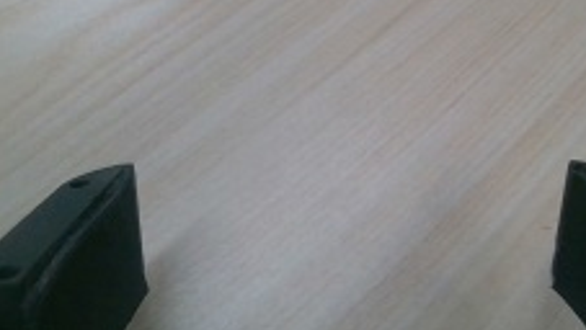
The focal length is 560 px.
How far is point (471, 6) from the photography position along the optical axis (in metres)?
0.158

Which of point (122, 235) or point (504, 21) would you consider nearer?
point (122, 235)

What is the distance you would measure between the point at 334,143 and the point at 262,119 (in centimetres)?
1.8

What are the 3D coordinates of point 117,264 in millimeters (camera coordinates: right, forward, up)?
(-26, 83, -15)

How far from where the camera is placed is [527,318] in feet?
0.373

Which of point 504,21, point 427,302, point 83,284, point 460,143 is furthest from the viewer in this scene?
point 504,21

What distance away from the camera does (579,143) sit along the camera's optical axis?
0.450 feet

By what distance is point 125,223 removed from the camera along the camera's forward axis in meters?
0.086

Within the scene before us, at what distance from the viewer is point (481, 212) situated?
12.5 cm

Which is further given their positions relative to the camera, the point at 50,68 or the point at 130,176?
the point at 50,68

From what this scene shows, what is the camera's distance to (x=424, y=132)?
13.5 cm

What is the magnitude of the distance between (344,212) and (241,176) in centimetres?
2.4

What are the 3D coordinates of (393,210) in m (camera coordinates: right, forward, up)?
(0.022, 0.124, -0.010)

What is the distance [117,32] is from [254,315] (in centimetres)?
8.1

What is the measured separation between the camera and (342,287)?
114mm

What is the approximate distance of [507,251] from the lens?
12.1 centimetres

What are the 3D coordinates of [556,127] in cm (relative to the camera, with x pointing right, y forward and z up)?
(6.6, 13.9, 0.9)

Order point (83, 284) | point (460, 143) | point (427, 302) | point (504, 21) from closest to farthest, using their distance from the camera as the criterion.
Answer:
1. point (83, 284)
2. point (427, 302)
3. point (460, 143)
4. point (504, 21)

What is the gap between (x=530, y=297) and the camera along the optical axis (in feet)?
0.381

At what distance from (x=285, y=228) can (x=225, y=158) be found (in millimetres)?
22

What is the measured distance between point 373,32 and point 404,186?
47 millimetres

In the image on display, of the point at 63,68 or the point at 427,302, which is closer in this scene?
the point at 427,302

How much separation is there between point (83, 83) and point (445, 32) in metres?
0.095
